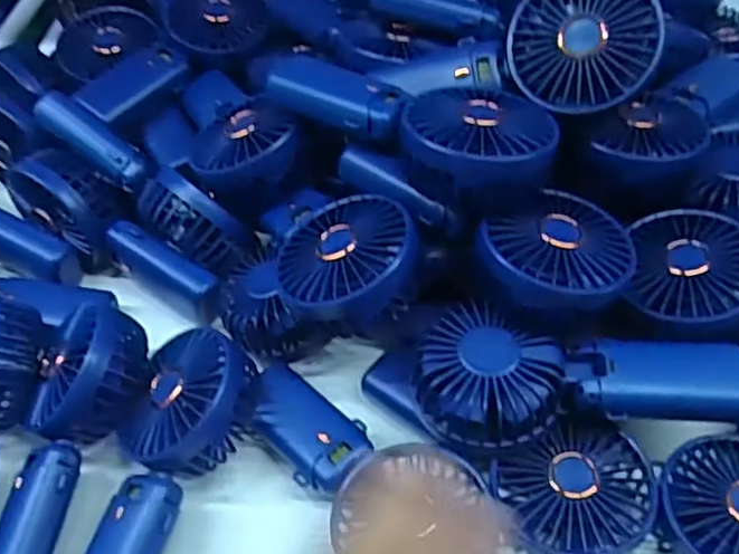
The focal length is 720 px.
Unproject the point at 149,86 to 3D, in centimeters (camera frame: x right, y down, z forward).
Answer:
(-17.6, -15.2, 57.2)

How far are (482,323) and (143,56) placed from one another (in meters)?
0.372

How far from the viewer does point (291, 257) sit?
16.97 inches

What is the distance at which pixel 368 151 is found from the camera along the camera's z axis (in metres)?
0.440

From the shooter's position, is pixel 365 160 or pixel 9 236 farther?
pixel 9 236

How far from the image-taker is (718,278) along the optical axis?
1.345ft

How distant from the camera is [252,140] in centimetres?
46.6

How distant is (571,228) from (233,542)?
0.266 metres

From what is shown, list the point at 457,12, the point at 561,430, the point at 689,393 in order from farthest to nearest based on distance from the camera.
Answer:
1. the point at 457,12
2. the point at 561,430
3. the point at 689,393

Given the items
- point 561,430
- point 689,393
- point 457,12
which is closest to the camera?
point 689,393

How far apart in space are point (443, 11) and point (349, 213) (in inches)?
6.51

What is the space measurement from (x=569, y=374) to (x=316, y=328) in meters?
0.161

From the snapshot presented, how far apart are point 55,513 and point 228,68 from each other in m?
0.364

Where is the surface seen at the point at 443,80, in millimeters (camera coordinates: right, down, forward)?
(46, -123, 447)

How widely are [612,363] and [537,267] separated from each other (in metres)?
0.070

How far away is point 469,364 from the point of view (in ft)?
1.287

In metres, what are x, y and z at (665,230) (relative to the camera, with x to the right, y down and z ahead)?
(0.183, -0.029, 0.442)

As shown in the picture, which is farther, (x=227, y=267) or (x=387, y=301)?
(x=227, y=267)

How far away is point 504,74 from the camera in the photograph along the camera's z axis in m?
0.440

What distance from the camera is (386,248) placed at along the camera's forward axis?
40.4cm

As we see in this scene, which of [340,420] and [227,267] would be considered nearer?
[340,420]

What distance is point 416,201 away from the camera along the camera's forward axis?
422 mm

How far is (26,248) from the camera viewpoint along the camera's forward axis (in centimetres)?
51.2
